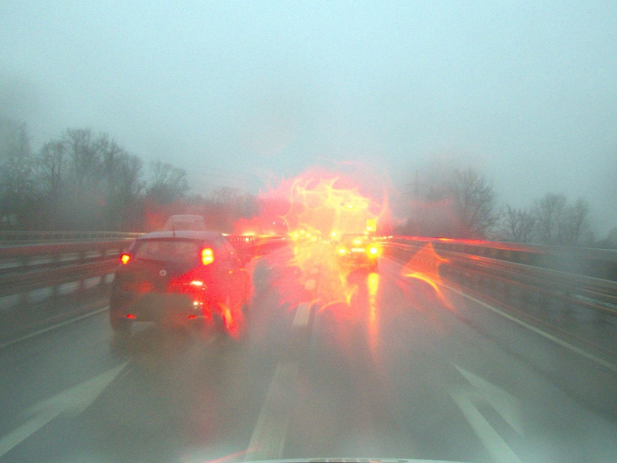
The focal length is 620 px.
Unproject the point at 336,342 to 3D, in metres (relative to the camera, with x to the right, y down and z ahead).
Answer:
(0.37, 1.43, 8.47)

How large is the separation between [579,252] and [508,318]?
5.55 feet

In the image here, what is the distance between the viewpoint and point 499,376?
21.4ft

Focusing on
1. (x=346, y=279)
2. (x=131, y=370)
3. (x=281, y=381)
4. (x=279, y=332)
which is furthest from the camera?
(x=346, y=279)

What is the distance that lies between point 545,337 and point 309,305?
4.92 meters

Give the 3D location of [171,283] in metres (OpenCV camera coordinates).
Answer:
(-1.66, 0.59, 7.60)

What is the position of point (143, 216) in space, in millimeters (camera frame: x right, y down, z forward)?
(-2000, -175, 7622)

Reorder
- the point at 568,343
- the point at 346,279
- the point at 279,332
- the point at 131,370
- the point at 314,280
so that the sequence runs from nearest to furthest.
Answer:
1. the point at 131,370
2. the point at 568,343
3. the point at 279,332
4. the point at 314,280
5. the point at 346,279

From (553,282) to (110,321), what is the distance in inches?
302

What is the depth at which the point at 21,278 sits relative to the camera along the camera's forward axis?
10562mm

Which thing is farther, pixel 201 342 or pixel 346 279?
pixel 346 279

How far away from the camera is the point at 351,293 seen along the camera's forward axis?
79.0 ft

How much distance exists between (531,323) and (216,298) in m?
5.62

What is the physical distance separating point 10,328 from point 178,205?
10.5 feet

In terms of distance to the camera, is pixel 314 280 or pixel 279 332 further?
pixel 314 280

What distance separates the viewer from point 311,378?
6.67m

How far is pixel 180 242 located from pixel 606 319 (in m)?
6.90

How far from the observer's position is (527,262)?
14.1 m

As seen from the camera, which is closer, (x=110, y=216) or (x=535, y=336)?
(x=110, y=216)

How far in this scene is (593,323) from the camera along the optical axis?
396 inches

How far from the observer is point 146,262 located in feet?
25.0

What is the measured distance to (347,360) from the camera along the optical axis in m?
7.28

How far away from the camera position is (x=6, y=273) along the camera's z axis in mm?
11578
